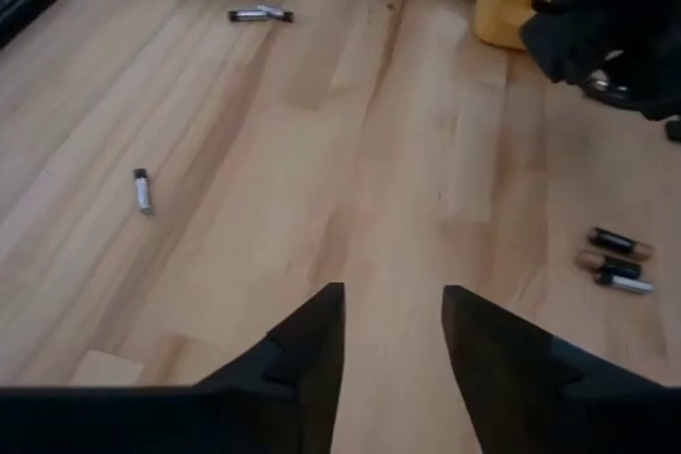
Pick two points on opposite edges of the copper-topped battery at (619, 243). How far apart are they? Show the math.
True span ≈ 5.4 cm
Edges: (589, 234), (650, 254)
Span in the image = √((650 − 589)² + (254 − 234)²) = 64 px
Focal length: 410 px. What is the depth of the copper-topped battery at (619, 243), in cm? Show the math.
Depth = focal length × true span ÷ span in the image = 410 × 5.4 ÷ 64 = 34.6 cm
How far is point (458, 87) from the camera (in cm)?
44.7
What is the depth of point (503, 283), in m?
0.331
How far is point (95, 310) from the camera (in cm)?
29.4
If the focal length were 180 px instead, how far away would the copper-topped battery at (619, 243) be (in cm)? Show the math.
Depth = focal length × true span ÷ span in the image = 180 × 5.4 ÷ 64 = 15.2 cm
